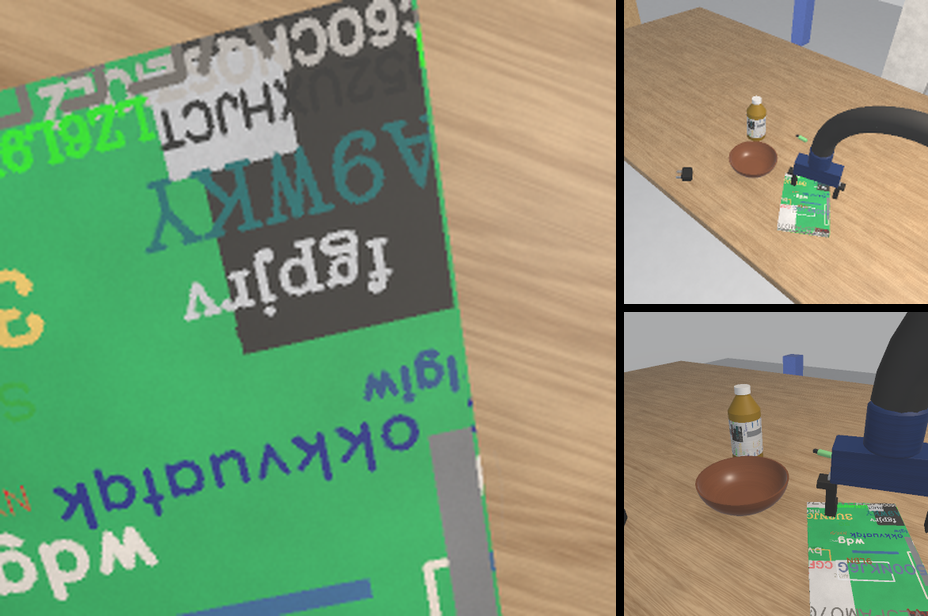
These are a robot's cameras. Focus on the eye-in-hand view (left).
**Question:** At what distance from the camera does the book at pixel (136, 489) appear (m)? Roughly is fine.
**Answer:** 0.14 m

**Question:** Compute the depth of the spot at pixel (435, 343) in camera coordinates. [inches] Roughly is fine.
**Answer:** 5 in

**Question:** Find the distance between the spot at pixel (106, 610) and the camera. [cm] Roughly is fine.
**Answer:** 14 cm

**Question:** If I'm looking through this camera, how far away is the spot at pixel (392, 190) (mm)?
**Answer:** 133 mm

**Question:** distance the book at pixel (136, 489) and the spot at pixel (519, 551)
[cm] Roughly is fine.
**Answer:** 8 cm

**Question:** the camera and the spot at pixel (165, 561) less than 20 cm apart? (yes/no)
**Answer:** Yes

